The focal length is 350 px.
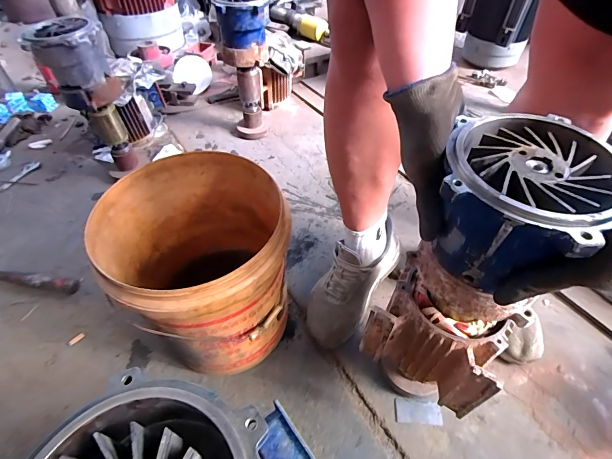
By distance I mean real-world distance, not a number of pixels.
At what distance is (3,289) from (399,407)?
952mm

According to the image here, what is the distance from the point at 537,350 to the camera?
678 millimetres

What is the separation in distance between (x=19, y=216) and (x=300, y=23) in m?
1.386

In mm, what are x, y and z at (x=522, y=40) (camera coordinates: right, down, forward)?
(927, -811, 1514)

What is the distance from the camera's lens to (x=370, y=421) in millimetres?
633

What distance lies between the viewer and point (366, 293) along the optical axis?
28.74 inches

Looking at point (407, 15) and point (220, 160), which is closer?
point (407, 15)

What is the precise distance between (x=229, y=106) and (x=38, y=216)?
0.763m

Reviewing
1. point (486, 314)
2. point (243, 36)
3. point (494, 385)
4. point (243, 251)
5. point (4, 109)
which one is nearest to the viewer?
point (486, 314)

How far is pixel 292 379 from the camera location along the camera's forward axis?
68.5 centimetres

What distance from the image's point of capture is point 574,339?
729mm

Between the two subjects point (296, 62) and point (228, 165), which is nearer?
point (228, 165)

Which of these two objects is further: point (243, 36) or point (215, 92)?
point (215, 92)

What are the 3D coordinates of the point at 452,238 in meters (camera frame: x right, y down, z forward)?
(0.147, 0.009, 0.355)

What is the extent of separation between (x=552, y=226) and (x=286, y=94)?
1.295 meters

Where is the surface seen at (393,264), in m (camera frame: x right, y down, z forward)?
(0.201, 0.081, 0.806)

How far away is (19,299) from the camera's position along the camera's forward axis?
0.833m

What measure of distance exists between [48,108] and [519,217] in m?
1.783

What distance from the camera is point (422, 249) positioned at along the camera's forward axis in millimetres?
424

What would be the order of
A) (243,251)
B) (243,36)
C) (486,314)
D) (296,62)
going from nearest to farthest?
1. (486,314)
2. (243,251)
3. (243,36)
4. (296,62)

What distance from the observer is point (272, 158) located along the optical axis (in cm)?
118.3

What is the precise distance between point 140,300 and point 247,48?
2.770 feet

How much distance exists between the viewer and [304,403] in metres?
0.652
